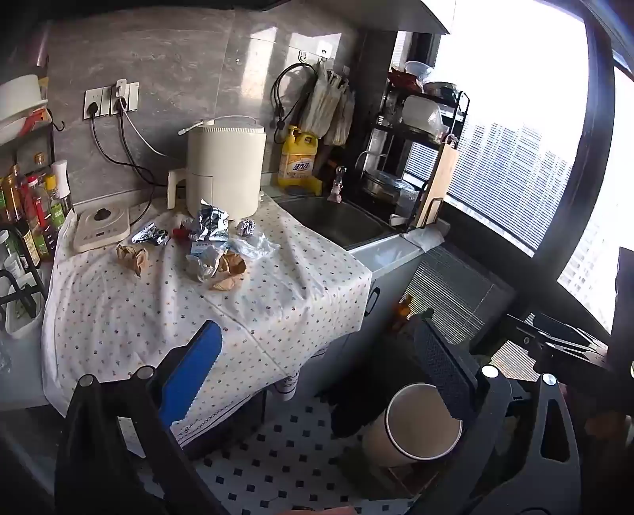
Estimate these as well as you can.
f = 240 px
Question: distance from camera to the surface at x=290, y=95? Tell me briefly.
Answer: 29.8 inches.

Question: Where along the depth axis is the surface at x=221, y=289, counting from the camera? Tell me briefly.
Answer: 16.3 inches.

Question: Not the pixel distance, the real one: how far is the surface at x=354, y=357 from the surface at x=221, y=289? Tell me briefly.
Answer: 33.5 inches

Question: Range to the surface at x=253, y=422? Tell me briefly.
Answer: Depth: 30.3 inches.

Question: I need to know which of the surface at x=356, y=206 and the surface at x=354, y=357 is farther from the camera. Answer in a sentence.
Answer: The surface at x=354, y=357 is the more distant one.

